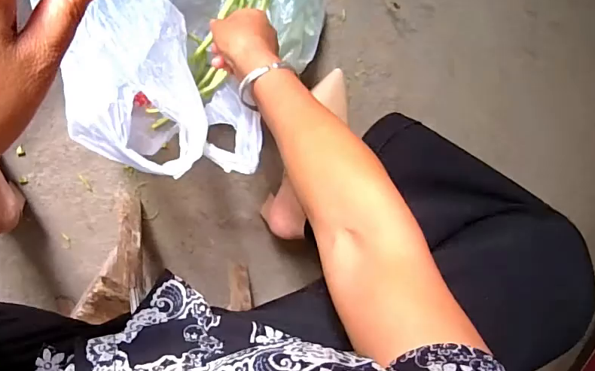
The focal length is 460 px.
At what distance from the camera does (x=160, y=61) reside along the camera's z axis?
42.0cm

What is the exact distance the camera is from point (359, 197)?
1.034ft

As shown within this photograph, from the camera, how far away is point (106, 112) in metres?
0.38

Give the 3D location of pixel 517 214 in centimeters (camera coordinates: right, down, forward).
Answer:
(19.7, 2.1, 37.5)

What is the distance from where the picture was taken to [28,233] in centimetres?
56.9

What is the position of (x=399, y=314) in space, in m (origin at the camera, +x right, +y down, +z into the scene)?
(0.061, 0.071, 0.255)

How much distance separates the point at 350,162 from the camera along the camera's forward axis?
0.33m

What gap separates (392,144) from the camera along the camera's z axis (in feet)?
1.67

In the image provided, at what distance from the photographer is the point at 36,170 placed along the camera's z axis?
543mm

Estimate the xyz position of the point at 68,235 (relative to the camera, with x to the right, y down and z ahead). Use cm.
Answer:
(-32.1, 7.0, 59.3)

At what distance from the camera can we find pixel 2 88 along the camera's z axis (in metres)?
0.13

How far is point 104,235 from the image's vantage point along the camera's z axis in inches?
24.26
